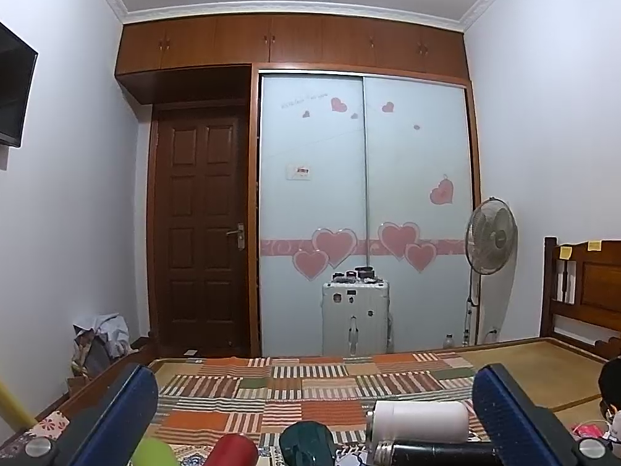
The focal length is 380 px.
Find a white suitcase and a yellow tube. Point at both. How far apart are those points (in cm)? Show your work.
White suitcase: at (354, 307), depth ≈ 204.1 cm
Yellow tube: at (18, 419), depth ≈ 107.7 cm
Gap in the image plane ≈ 146.3 cm
Depth gap = 204.1 - 107.7 = 96.4 cm
Distance = sqrt(gap in the image plane^2 + depth gap^2) = sqrt(146.3^2 + 96.4^2) = 175.2 cm
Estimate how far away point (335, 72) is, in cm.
233.6
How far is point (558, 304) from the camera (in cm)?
160.5
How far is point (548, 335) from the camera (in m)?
1.672
